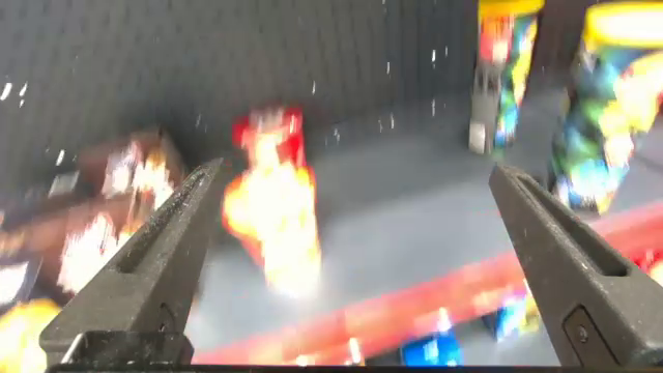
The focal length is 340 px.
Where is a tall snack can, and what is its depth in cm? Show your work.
Location: (508, 16)
Endpoints: (475, 73), (526, 77)
Span in pixels = sqrt((526 - 475)^2 + (77 - 73)^2) = 51 px
True span ≈ 6.4 cm
Depth = focal length * true span / span in pixels = 340 * 6.4 / 51 = 42.7 cm
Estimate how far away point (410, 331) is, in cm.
34.1
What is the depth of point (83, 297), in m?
0.063
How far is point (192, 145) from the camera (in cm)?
50.6
